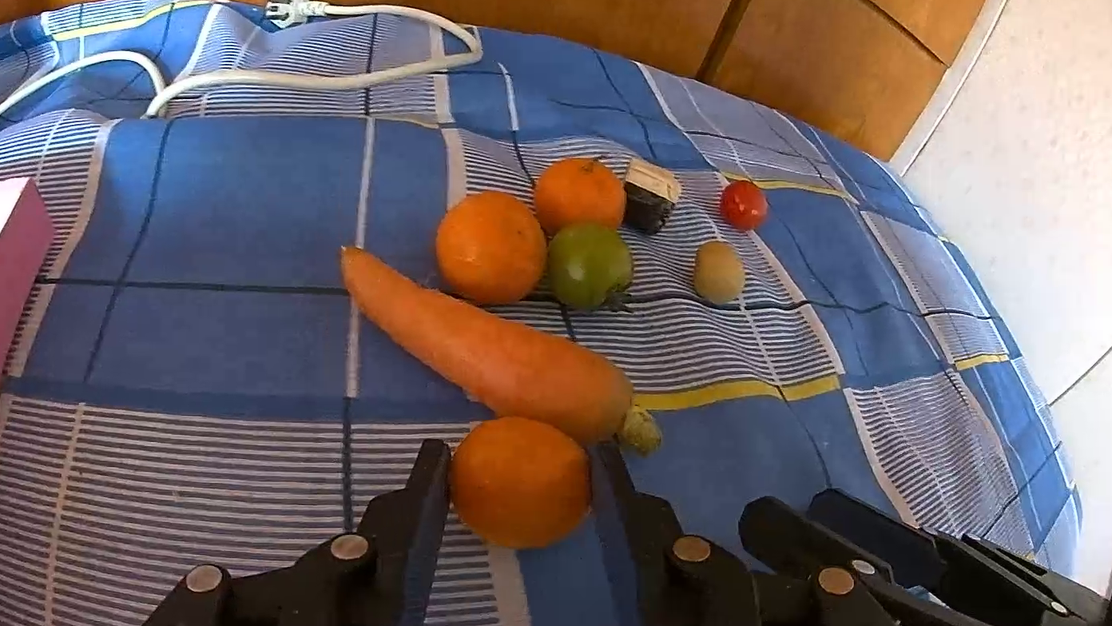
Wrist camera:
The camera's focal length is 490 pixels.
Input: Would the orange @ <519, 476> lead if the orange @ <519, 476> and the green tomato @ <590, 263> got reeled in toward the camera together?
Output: Yes.
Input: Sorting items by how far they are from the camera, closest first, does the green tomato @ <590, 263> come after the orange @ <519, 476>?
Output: Yes.
